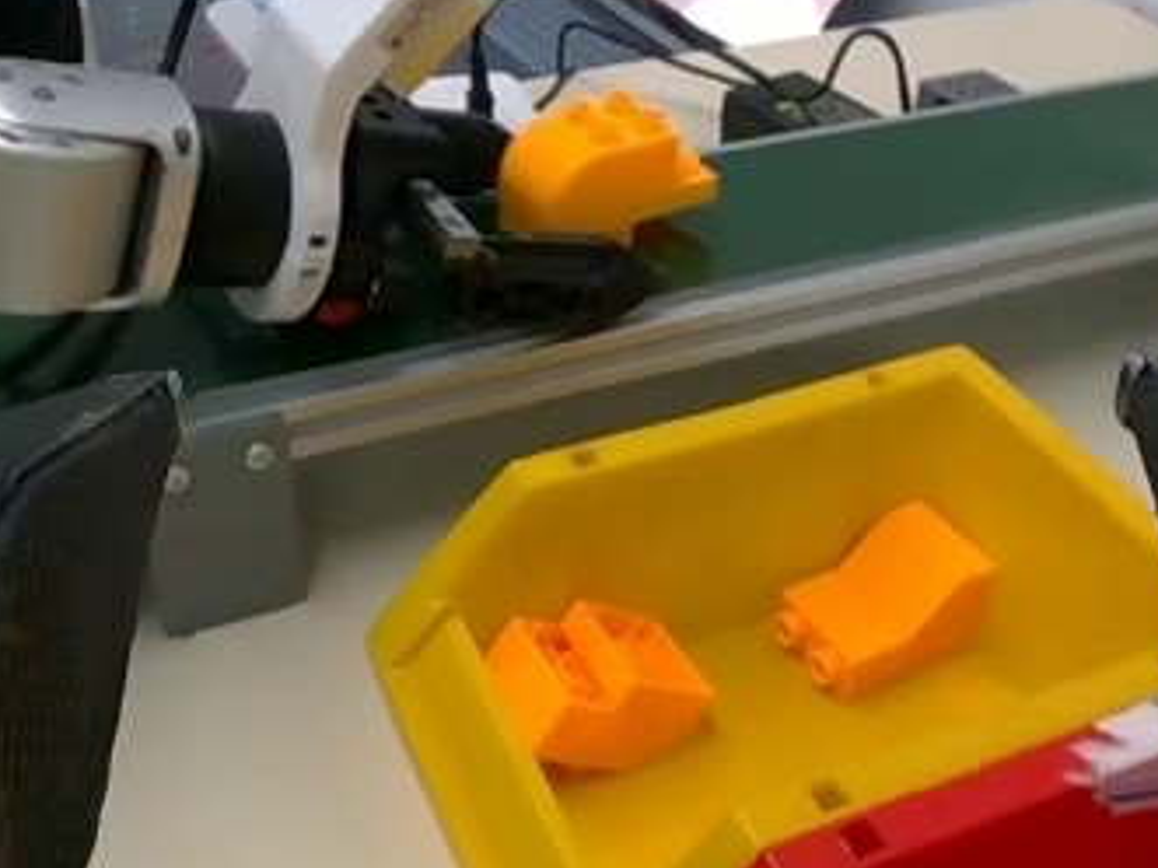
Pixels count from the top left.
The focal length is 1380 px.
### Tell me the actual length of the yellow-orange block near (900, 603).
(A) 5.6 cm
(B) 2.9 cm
A

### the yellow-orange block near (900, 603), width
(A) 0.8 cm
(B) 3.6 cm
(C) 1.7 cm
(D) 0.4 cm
B

